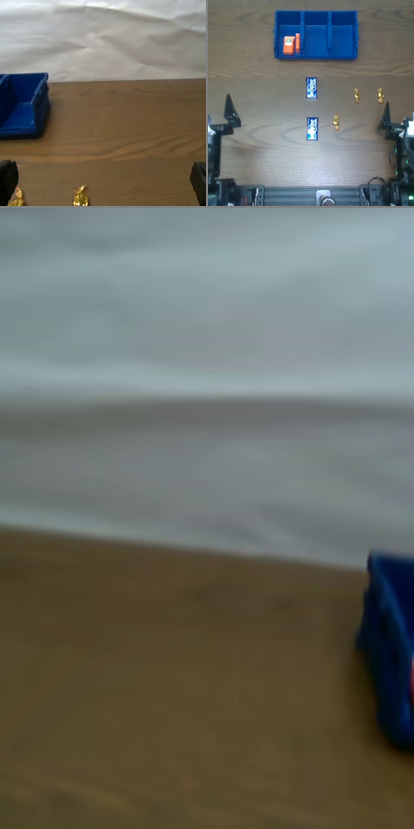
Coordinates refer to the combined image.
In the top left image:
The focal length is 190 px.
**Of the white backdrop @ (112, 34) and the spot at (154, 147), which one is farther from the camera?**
the white backdrop @ (112, 34)

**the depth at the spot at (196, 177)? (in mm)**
about 96 millimetres

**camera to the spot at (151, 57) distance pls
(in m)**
about 0.594 metres

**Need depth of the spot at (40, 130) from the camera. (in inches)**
about 14.8 inches

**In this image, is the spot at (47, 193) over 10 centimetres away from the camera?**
yes

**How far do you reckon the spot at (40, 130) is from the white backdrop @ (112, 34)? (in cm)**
about 34.2 centimetres

